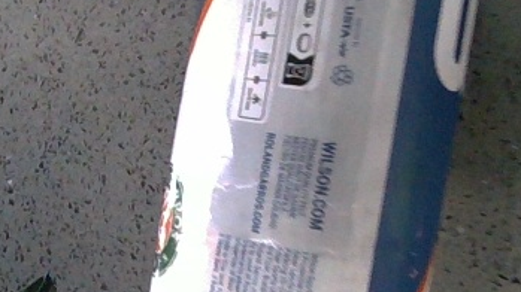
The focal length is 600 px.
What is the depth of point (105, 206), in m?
0.231
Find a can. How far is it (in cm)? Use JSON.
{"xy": [299, 227], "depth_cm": 13.1}
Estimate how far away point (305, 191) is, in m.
0.131
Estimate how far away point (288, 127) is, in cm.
13.1
